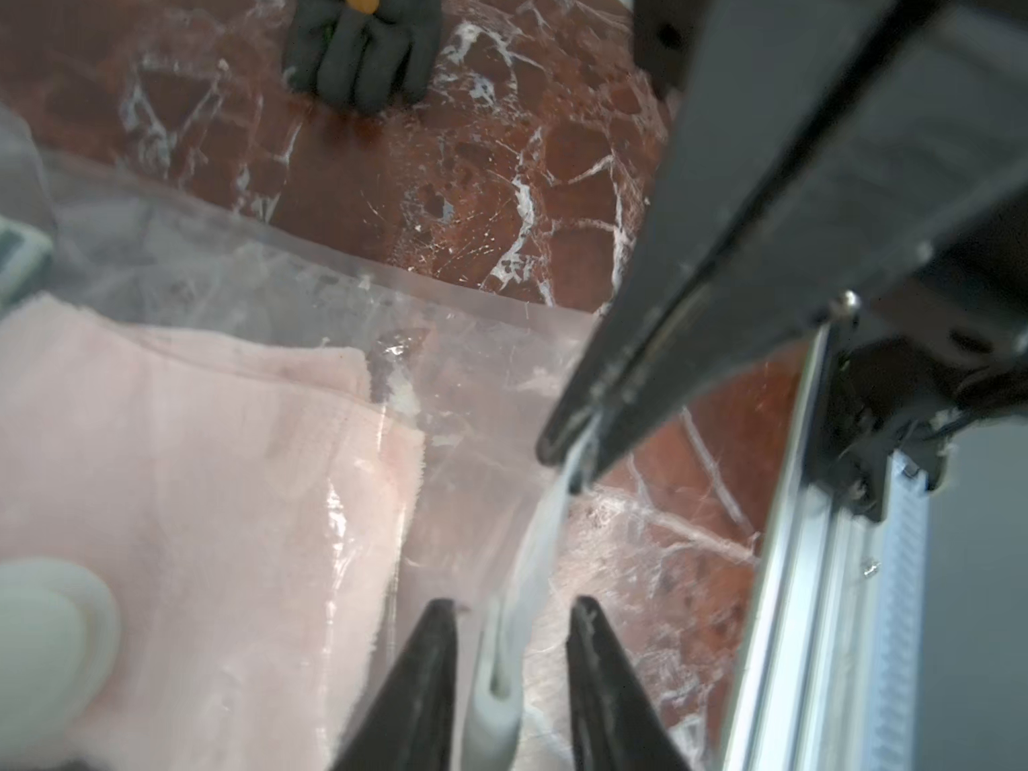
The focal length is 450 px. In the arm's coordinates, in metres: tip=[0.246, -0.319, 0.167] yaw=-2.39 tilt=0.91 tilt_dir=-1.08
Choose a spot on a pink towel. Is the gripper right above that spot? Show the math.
Pink towel: pixel (199, 464)
Going straight down, the gripper lands at: (513, 619)
Error right in the image ≈ -0.098 m
Error up in the image ≈ 0.046 m
Image right, in the arm's axes = (cos(yaw), sin(yaw)) = (cos(-2.39), sin(-2.39)) = (-0.731, -0.683)
Image up, in the arm's axes = (-sin(yaw), cos(yaw)) = (0.683, -0.731)
Move = error right * image right + error up * image up = -0.098 * (-0.731, -0.683) + 0.046 * (0.683, -0.731) = (0.103, 0.033) m
Goal = tip + move = (0.246, -0.319) + (0.103, 0.033) = (0.349, -0.286) m
Distance to move = sqrt(0.103^2 + 0.033^2) = 0.108 m
Lined up (within 0.02 m)? 0.108 >= 0.02, so no
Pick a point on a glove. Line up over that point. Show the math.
Glove: pixel (356, 58)
Going straight down, the gripper lands at: (513, 619)
Error right in the image ≈ -0.069 m
Error up in the image ≈ 0.315 m
Image right, in the arm's axes = (cos(yaw), sin(yaw)) = (cos(-2.39), sin(-2.39)) = (-0.731, -0.683)
Image up, in the arm's axes = (-sin(yaw), cos(yaw)) = (0.683, -0.731)
Move = error right * image right + error up * image up = -0.069 * (-0.731, -0.683) + 0.315 * (0.683, -0.731) = (0.266, -0.183) m
Goal = tip + move = (0.246, -0.319) + (0.266, -0.183) = (0.512, -0.502) m
Distance to move = sqrt(0.266^2 + (-0.183)^2) = 0.323 m
Already lined up (within 0.02 m)? 0.323 >= 0.02, so no
